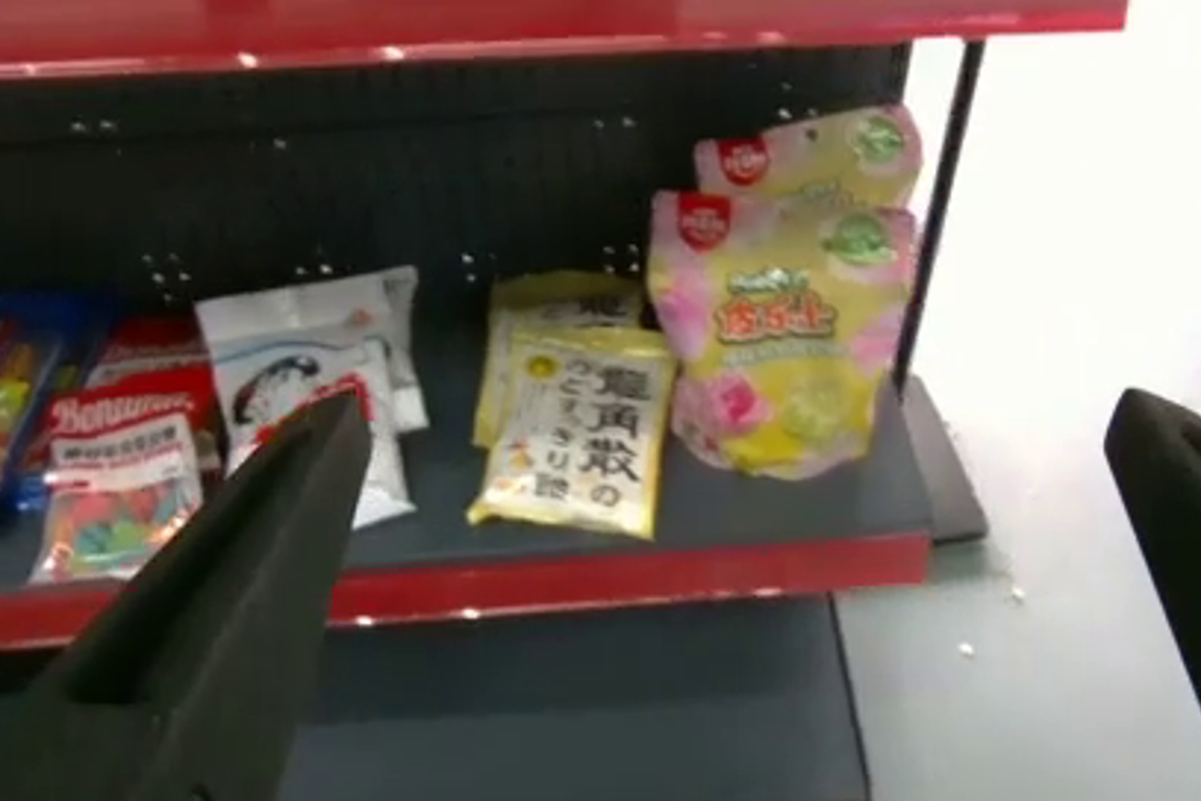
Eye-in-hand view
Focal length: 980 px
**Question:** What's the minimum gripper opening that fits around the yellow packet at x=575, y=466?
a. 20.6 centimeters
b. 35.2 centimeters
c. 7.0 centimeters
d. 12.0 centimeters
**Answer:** d. 12.0 centimeters

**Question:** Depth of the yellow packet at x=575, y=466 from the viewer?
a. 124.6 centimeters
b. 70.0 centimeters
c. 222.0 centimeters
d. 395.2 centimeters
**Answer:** b. 70.0 centimeters

